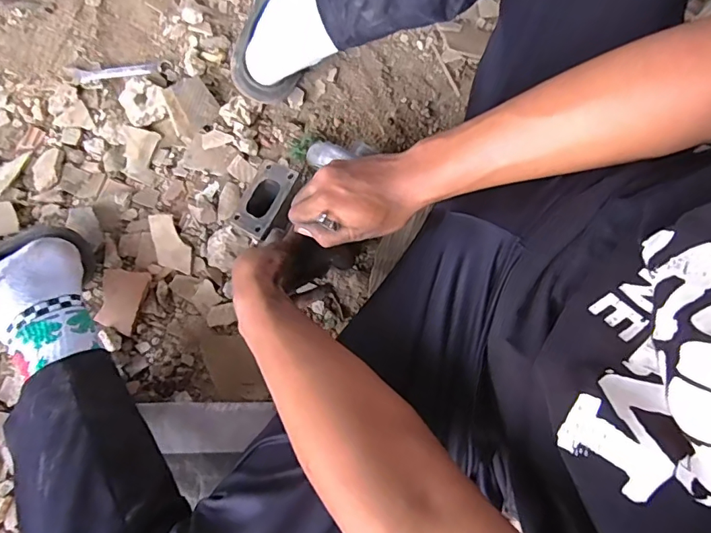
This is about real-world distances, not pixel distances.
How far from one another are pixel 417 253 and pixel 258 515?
0.828ft

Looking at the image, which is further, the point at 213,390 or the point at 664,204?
the point at 213,390

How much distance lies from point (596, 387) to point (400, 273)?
22.7 cm

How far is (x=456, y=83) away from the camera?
0.723 meters

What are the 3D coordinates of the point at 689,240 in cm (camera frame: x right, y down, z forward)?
(16.9, -1.3, 24.8)

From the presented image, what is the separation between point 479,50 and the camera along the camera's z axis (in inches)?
27.42

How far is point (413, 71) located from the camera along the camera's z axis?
739 millimetres

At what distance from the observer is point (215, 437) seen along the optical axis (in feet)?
1.872

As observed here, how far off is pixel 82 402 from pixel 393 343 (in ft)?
1.002

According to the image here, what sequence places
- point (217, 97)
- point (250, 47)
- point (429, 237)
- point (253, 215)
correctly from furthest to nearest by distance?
point (217, 97) > point (250, 47) > point (253, 215) > point (429, 237)

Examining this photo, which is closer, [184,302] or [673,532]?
[673,532]

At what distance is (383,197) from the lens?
0.446 meters

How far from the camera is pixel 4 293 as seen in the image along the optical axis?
1.708ft

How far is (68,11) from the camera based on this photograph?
75.3 centimetres

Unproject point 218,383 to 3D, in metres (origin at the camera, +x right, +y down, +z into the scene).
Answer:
(-0.169, 0.145, 0.607)

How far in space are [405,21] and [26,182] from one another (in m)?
0.563

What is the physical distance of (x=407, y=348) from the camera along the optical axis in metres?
0.422

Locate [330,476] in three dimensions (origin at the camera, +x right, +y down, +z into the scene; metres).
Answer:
(-0.016, 0.131, 0.305)

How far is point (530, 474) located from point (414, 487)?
92 mm

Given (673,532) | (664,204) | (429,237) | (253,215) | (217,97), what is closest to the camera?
(673,532)

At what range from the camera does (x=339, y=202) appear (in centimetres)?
44.2

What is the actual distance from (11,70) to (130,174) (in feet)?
0.862

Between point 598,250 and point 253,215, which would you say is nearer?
point 598,250
